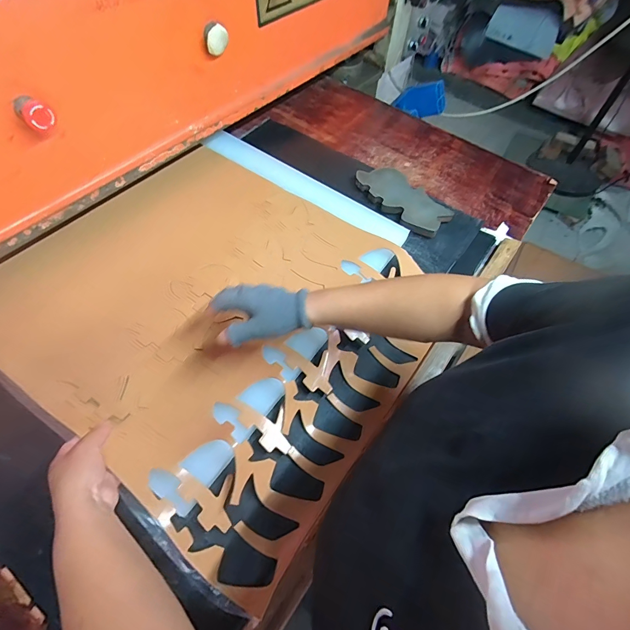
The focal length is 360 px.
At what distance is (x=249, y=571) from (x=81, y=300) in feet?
1.566

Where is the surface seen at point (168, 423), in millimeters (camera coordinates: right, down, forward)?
(-194, 143, 472)

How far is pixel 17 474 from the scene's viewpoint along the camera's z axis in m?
0.453

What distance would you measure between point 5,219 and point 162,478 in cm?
44.7

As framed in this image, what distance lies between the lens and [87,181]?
58.8 cm

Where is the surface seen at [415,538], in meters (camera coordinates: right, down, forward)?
(0.062, 0.137, 0.218)

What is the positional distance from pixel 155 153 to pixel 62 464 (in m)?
0.547

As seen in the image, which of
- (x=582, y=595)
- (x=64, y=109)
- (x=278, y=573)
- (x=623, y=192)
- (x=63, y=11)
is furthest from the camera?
(x=623, y=192)

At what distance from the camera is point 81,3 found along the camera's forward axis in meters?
0.474

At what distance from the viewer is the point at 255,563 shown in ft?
1.390

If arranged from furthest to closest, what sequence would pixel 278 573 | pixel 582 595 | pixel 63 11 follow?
pixel 63 11 > pixel 278 573 > pixel 582 595

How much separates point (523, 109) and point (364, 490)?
8.957ft

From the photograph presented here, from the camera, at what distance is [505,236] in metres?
0.730

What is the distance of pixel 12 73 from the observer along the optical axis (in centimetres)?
45.8

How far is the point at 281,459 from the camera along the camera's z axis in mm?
482

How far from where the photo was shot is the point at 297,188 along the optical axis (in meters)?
0.745

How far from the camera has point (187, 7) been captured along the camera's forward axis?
579mm

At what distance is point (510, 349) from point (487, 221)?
1.847 ft

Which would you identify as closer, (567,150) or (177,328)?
(177,328)

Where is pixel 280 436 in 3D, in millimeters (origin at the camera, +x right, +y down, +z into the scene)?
(-47, 165, 486)

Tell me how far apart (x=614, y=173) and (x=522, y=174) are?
1789 millimetres

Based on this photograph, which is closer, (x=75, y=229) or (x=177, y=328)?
(x=177, y=328)

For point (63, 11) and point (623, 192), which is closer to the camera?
point (63, 11)
